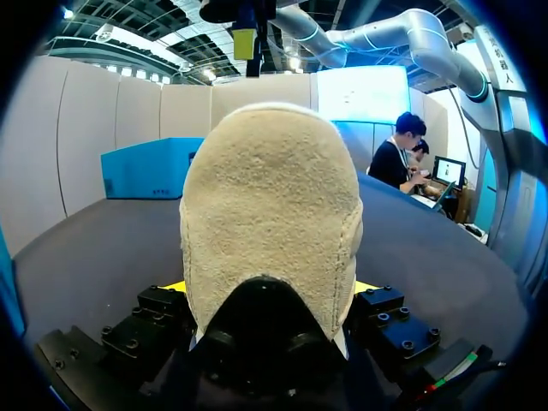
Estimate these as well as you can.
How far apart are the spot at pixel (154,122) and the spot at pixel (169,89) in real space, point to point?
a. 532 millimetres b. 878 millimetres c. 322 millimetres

a. 532 millimetres

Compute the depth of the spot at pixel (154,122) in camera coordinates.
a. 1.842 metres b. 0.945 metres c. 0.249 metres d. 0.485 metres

a. 1.842 metres

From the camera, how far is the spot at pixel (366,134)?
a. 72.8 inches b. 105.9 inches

a. 72.8 inches

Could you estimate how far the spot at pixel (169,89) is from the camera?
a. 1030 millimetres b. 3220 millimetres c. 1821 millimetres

c. 1821 millimetres

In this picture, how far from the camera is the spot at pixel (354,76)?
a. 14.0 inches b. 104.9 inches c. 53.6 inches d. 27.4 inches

c. 53.6 inches

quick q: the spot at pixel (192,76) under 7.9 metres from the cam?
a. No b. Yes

b. Yes

